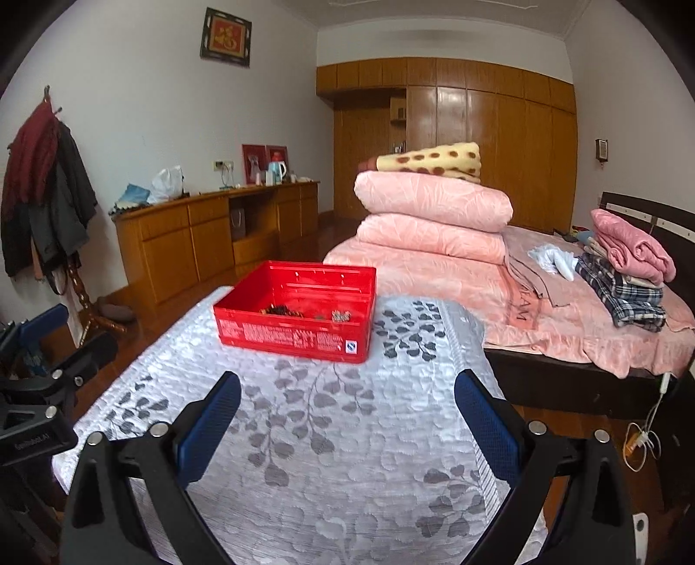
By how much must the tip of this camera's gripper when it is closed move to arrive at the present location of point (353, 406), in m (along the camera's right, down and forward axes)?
(0.006, 0.098, 0.178)

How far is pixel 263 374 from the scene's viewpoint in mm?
354

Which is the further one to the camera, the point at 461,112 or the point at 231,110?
the point at 461,112

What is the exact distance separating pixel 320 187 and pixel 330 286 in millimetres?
3696

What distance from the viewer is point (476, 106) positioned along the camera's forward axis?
2.437m

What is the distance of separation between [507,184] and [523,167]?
1.113ft

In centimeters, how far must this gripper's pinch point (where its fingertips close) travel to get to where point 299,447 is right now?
18.2

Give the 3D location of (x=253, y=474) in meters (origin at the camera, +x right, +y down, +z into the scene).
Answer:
(-0.095, 0.179, 0.212)

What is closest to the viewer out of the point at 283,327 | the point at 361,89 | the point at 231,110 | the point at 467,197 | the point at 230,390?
the point at 230,390

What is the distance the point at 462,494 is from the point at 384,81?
13.188 ft

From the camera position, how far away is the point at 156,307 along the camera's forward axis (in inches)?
56.78

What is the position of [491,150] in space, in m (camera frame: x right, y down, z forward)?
(1.796, -1.823, 2.622)

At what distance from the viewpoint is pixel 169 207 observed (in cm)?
134.1

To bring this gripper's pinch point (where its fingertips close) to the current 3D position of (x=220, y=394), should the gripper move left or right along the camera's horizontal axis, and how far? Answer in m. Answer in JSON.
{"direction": "left", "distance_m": 0.051}

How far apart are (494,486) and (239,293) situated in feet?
1.599

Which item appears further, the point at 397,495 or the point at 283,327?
the point at 283,327

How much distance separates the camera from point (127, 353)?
1045 millimetres

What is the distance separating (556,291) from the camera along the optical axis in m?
0.732

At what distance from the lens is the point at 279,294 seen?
58.5 cm

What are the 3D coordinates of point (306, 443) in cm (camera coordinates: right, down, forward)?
(-4.4, 15.9, 25.5)

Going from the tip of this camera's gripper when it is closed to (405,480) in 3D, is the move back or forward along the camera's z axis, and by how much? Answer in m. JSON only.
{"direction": "forward", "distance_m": 0.082}

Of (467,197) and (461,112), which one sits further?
(461,112)

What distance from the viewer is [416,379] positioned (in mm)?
349

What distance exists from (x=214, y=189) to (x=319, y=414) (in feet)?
8.082

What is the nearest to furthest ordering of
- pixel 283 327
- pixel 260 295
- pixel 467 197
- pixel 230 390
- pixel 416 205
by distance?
1. pixel 230 390
2. pixel 283 327
3. pixel 260 295
4. pixel 467 197
5. pixel 416 205

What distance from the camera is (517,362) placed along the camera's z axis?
764 millimetres

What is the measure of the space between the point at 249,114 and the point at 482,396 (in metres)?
3.099
